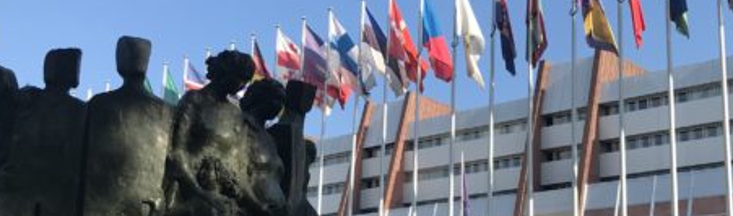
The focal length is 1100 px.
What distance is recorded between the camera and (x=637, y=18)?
75.7 ft

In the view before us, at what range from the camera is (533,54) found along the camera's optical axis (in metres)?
24.1

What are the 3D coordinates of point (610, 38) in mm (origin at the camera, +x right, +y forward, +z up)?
(5009, 22869, 1435)

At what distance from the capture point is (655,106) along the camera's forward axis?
164 feet

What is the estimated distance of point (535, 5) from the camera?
78.8ft

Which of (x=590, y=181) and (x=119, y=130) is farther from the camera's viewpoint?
(x=590, y=181)

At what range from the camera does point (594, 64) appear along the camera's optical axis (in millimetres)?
51247

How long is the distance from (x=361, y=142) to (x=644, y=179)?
766 inches

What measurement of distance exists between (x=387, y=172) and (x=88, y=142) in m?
51.6

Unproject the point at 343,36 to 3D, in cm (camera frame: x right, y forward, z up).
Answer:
(-60, 2904, 189)

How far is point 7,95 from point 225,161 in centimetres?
152

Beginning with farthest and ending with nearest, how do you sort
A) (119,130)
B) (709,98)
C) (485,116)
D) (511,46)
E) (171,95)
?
(485,116)
(709,98)
(171,95)
(511,46)
(119,130)

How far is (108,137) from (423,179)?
52.2 metres

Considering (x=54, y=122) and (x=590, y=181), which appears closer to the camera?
(x=54, y=122)

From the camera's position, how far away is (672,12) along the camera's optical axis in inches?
881

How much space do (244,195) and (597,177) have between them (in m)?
44.4

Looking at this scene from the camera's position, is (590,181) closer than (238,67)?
No

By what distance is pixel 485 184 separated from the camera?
5484 centimetres

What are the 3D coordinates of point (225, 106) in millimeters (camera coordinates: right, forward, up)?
(-959, 7431, 11)

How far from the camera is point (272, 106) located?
7.94m

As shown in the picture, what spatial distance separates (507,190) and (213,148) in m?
47.6

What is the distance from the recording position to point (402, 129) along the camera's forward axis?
59016 mm

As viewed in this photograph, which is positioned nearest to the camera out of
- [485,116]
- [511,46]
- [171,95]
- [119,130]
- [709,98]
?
[119,130]
